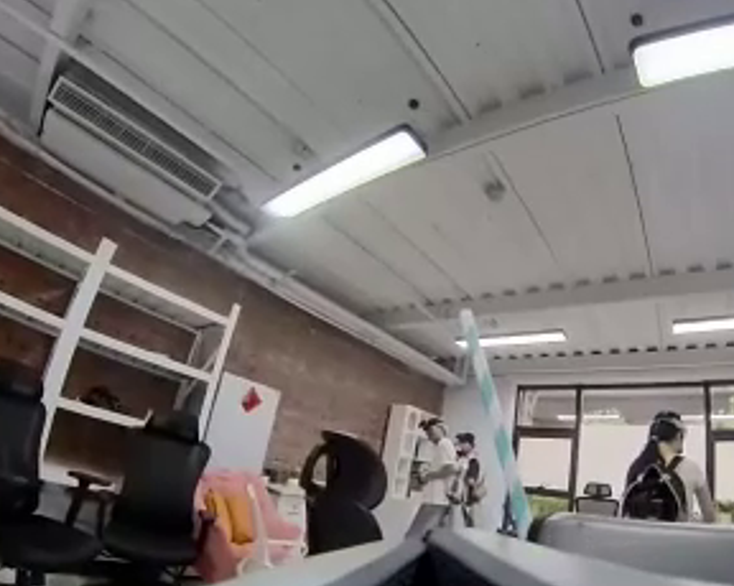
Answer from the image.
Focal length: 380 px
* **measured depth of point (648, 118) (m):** 1.53
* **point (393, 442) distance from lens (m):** 4.10
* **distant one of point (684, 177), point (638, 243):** point (638, 243)
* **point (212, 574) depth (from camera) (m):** 1.58
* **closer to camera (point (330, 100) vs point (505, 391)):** point (330, 100)
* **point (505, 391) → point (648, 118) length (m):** 3.97
